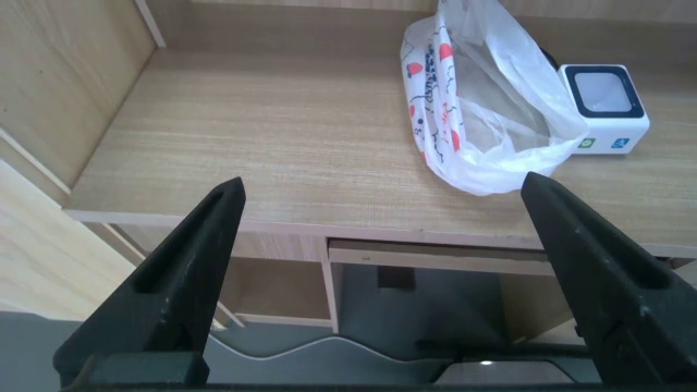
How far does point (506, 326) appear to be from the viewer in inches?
38.97

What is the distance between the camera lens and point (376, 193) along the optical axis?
16.93 inches

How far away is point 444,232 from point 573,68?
0.938 feet

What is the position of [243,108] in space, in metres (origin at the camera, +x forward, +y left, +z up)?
(0.504, 0.143, 0.133)

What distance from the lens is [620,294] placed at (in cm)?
8.2

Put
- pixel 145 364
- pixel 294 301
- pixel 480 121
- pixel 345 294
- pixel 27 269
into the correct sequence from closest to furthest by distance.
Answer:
pixel 145 364
pixel 480 121
pixel 27 269
pixel 294 301
pixel 345 294

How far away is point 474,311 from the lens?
101.4cm

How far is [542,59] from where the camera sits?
18.16 inches

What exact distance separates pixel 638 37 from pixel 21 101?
0.90 metres

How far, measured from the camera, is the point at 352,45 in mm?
587

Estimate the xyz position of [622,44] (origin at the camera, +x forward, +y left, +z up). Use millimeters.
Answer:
(608, -472, 272)

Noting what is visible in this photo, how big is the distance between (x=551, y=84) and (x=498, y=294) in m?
0.76

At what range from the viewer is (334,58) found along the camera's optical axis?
568mm

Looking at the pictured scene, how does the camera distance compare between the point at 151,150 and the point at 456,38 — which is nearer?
the point at 151,150

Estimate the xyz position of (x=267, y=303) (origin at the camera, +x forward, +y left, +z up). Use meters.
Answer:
(0.909, 0.198, -0.252)

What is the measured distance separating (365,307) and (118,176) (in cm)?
74.5

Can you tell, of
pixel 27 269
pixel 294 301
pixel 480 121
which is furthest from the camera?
pixel 294 301

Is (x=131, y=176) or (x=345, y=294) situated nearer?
(x=131, y=176)

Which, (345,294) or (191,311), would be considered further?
(345,294)

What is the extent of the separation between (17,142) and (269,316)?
64.8 cm

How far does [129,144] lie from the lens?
1.524 ft

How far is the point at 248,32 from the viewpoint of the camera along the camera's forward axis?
1.967 feet

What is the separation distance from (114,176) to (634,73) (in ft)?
2.54
